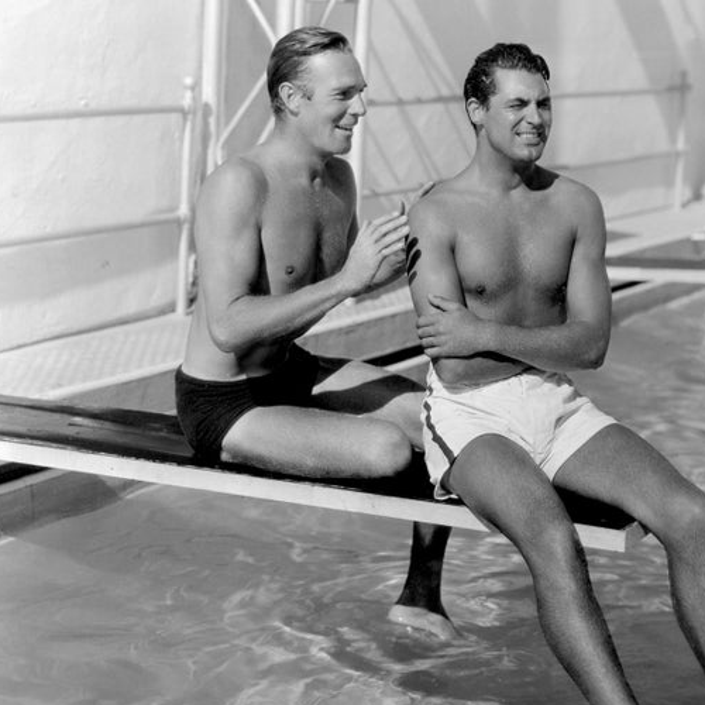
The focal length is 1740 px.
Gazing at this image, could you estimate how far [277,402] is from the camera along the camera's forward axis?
337cm

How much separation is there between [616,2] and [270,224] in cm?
682

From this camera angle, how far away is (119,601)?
4067 mm

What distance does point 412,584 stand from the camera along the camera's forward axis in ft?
12.4

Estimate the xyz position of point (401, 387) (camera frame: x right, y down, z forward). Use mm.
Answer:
(98, 70, 3502)

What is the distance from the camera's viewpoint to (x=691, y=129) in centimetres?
1048

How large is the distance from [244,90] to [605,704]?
14.0ft

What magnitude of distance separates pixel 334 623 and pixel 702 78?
291 inches

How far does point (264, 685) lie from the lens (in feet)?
11.7

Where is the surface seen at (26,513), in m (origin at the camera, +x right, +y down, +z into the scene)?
(-0.84, 0.42, 4.53)

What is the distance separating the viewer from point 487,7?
8276 mm

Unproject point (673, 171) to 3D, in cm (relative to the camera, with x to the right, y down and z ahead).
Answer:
(193, -109, 1034)

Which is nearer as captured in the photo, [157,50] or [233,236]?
[233,236]

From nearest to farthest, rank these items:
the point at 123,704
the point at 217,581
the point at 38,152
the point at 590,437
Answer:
1. the point at 590,437
2. the point at 123,704
3. the point at 217,581
4. the point at 38,152

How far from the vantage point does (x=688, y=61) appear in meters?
10.4

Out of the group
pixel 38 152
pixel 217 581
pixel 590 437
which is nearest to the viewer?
pixel 590 437

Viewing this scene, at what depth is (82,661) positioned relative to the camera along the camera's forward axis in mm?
3703

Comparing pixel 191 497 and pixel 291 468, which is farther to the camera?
pixel 191 497

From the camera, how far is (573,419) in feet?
9.73

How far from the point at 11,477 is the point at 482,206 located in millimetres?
2006

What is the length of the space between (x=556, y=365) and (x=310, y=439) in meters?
0.48

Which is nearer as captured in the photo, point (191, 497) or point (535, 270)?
point (535, 270)

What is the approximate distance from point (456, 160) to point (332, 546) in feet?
13.2
